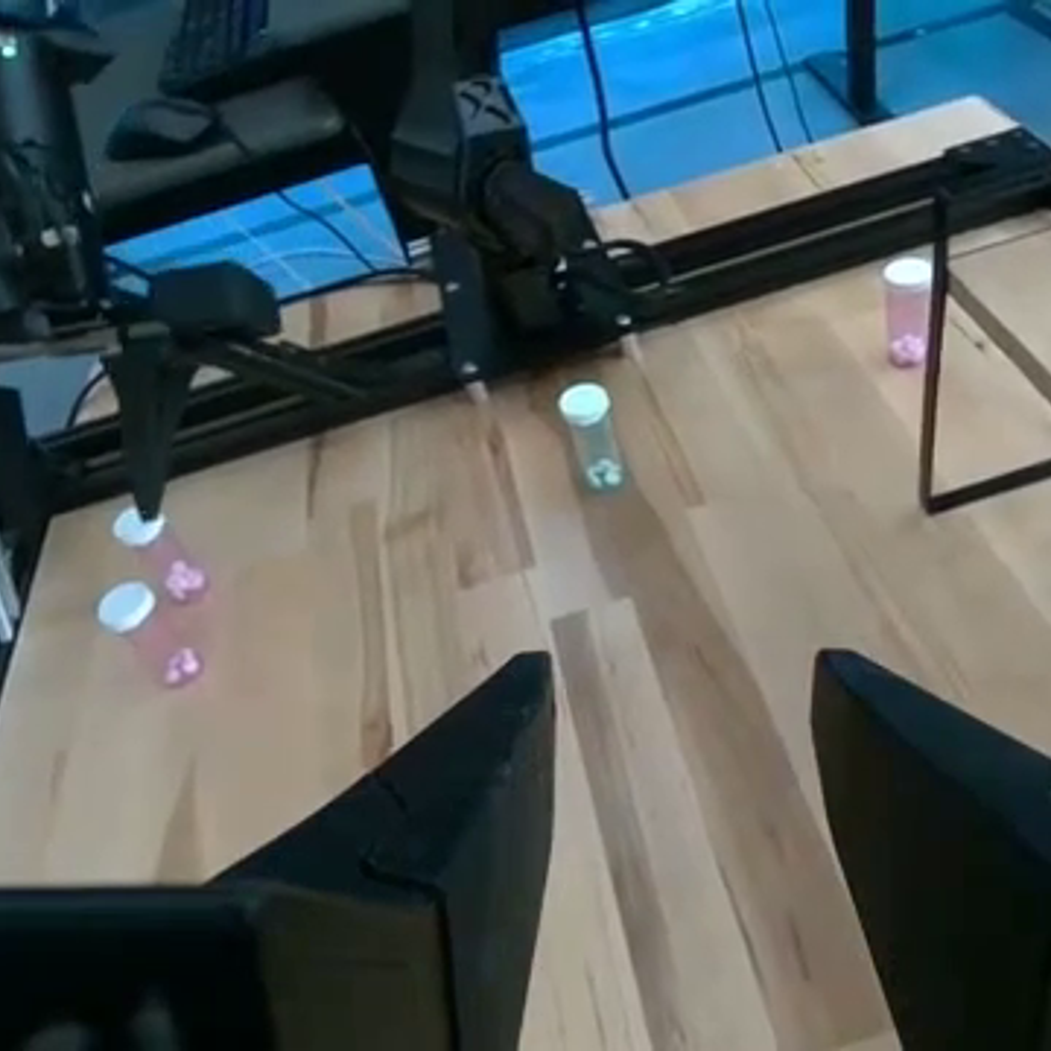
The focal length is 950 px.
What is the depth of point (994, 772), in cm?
7.3
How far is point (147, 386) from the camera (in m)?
0.39
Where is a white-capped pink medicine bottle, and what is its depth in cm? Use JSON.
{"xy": [132, 617], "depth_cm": 46.6}
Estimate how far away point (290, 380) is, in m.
0.61
